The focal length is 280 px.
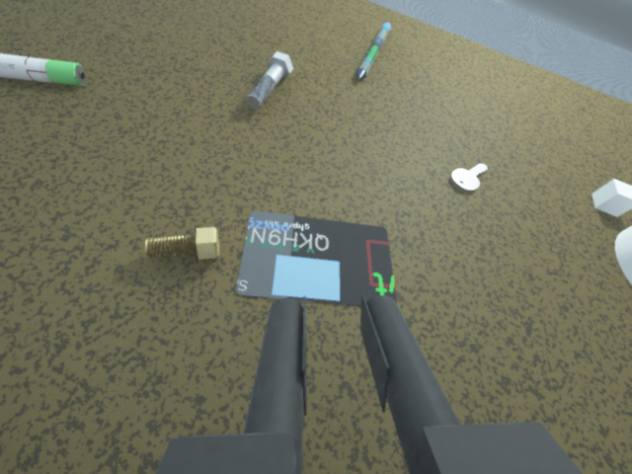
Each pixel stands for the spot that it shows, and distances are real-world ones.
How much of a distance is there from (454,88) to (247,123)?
9.18 inches

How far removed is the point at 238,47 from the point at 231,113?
0.103m

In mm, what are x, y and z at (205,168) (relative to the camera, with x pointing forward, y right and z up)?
(185, -72, 45)

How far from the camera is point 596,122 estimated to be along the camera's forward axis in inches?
12.57

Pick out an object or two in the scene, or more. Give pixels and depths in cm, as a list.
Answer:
- battery (41, 70): 19.3 cm
- key (467, 178): 22.0 cm
- card (314, 260): 16.1 cm
- bolt (186, 245): 14.0 cm
- cube (613, 197): 22.2 cm
- pen (373, 51): 29.8 cm

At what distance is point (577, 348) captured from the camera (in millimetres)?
160

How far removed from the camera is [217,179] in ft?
0.596

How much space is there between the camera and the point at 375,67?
0.987ft

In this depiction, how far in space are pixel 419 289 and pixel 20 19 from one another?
0.383 m

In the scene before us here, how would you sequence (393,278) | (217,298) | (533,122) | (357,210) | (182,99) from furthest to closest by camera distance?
(533,122) → (182,99) → (357,210) → (393,278) → (217,298)

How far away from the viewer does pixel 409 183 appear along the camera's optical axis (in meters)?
0.211

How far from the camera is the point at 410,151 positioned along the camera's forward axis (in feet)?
0.761

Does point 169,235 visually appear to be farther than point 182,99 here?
No

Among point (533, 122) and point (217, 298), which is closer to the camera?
point (217, 298)

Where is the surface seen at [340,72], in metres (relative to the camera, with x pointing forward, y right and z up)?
(0.282, 0.024, 0.164)

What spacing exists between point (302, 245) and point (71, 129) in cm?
16.8

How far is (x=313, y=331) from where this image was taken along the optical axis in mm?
140

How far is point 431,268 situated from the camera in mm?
172
